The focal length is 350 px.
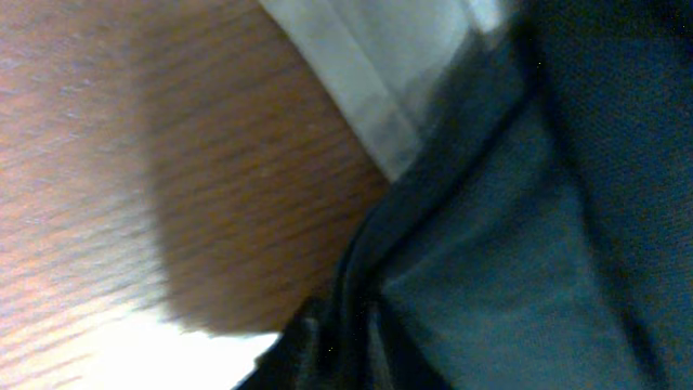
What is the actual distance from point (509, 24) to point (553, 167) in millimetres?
38

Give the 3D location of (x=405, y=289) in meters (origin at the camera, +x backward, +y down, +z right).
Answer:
(-0.093, 0.025, 0.016)

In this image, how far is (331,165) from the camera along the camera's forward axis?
83mm

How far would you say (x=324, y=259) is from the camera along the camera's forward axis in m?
0.09

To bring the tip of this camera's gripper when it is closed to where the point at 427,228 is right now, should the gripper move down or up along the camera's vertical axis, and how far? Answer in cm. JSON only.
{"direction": "up", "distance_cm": 2.6}

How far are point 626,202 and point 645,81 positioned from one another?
0.03m

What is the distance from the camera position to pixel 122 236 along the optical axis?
0.265ft

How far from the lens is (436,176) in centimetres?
8.7

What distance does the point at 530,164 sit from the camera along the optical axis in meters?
0.09

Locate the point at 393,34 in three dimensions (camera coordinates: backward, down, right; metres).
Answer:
(-0.077, -0.035, 0.011)

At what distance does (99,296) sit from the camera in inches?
3.29

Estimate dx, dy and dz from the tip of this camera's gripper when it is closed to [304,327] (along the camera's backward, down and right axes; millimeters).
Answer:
(22, -7, -8)

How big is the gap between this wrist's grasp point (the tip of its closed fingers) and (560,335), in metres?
0.07

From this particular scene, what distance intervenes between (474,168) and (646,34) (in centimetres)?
5.2

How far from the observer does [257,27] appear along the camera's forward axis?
0.07 m

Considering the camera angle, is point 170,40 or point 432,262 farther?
point 432,262

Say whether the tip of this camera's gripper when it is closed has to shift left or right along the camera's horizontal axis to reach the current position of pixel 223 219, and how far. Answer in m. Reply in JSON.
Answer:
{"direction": "left", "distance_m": 0.028}

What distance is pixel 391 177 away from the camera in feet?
0.28

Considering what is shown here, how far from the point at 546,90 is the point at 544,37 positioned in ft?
0.04

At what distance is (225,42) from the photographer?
73mm

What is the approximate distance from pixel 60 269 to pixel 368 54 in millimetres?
86

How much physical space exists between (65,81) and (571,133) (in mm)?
116

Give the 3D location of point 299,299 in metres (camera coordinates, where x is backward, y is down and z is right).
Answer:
(-0.091, 0.028, -0.011)
